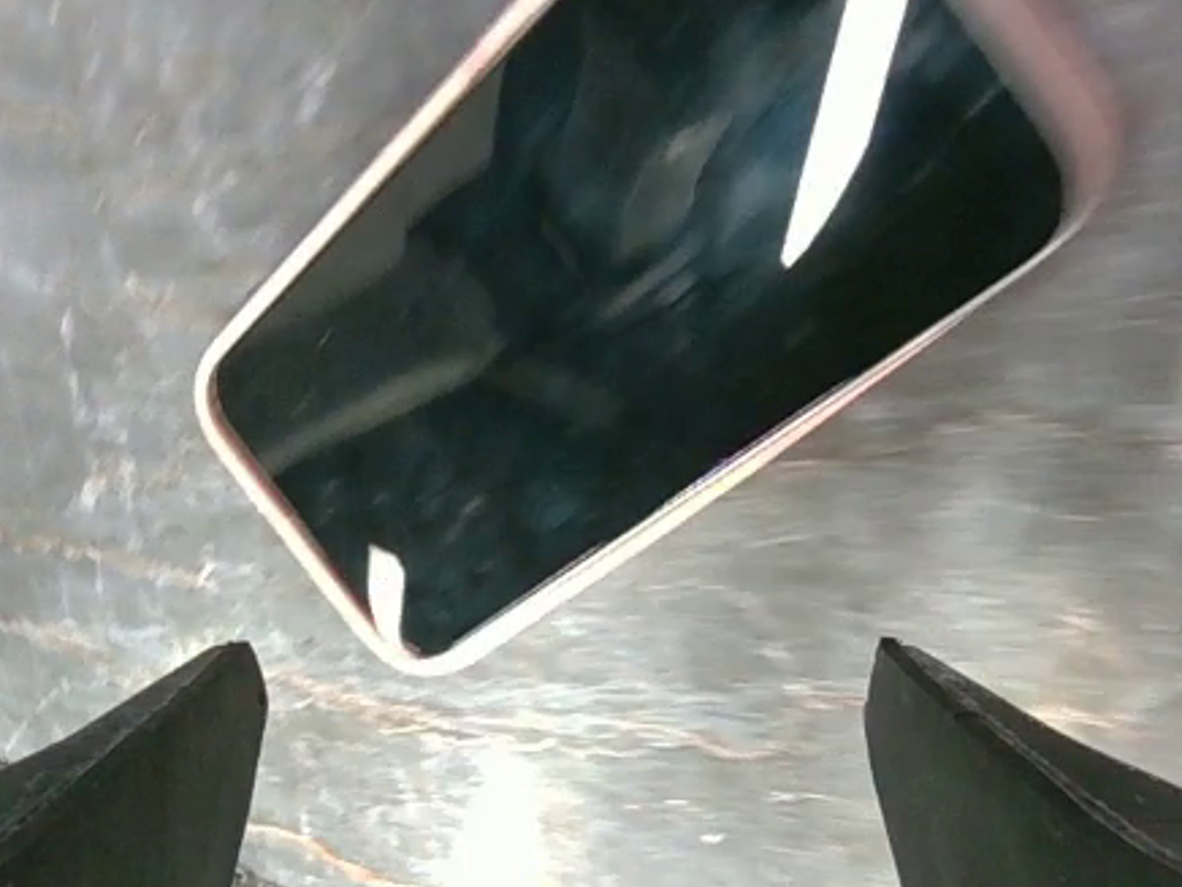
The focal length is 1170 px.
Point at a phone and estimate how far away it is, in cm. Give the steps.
Pixel: (763, 139)
Opposite edges: (492, 33), (794, 441)
Span in pixels = √((794 − 492)² + (441 − 33)²) = 508 px
Physical span ≈ 8.0 cm
Distance from the camera = focal length × physical span / span in pixels = 1170 × 8.0 / 508 = 18.4 cm
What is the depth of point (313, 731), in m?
0.255
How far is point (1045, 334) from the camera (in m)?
0.176
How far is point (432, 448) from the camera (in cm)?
21.0
